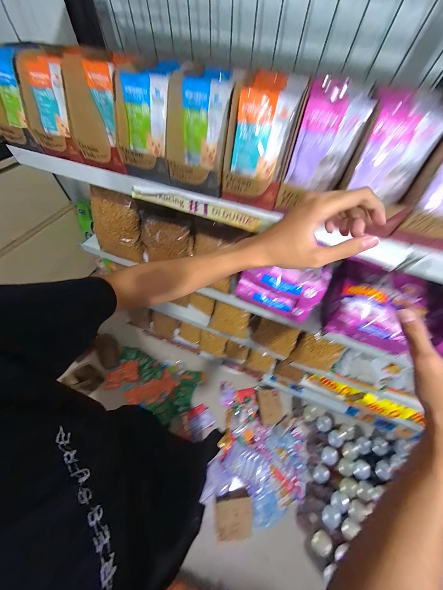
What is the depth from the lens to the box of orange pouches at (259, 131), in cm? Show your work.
Edges: (276, 71), (239, 202)
Actual size across the line of sight ≈ 25.0 cm
Size in pixels = sqrt((276 - 239)^2 + (202 - 71)^2) = 136 px
Focal length ≈ 190 px
Depth = focal length * actual size / size in pixels = 190 * 25.0 / 136 = 34.9 cm
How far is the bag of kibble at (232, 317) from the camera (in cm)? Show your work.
Edges: (210, 319), (248, 332)
Actual size across the line of sight ≈ 16.8 cm
Size in pixels = sqrt((248 - 210)^2 + (332 - 319)^2) = 40 px
Depth = focal length * actual size / size in pixels = 190 * 16.8 / 40 = 79.8 cm
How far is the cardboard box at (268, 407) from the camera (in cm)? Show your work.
Edges: (264, 387), (272, 426)
Actual size across the line of sight ≈ 24.3 cm
Size in pixels = sqrt((272 - 264)^2 + (426 - 387)^2) = 40 px
Depth = focal length * actual size / size in pixels = 190 * 24.3 / 40 = 115.4 cm
